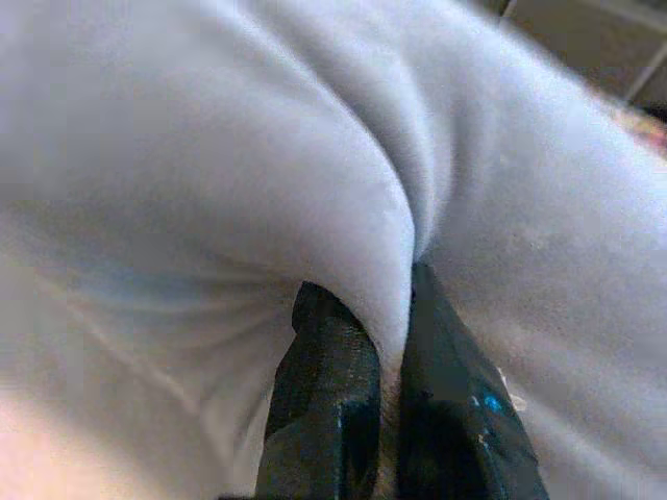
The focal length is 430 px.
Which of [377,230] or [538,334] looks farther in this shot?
[538,334]

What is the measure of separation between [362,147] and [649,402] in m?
0.077

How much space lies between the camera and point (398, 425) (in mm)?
65

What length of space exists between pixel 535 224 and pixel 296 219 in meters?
0.055

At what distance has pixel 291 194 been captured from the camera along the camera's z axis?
0.228 feet

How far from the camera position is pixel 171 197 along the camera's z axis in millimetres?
77

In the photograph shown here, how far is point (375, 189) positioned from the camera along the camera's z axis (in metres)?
0.069

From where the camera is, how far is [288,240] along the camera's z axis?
7.0cm

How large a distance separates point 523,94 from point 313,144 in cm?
5.3

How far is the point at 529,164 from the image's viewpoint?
92 millimetres

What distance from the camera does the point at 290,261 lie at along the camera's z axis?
0.072 m

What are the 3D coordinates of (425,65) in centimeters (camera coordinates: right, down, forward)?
(1.9, -3.9, 8.9)

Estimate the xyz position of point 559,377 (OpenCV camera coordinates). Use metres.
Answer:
(0.047, 0.027, 0.088)

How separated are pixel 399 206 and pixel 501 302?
0.128ft

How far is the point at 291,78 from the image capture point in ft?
0.258

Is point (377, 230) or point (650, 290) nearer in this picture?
point (377, 230)

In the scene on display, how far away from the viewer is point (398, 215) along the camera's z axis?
6.9cm

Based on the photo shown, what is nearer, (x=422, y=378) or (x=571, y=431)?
(x=422, y=378)

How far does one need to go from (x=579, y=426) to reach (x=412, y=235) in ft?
0.178

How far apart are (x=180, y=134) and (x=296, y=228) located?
2.8cm

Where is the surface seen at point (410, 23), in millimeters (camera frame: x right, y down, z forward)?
(16, -49, 91)
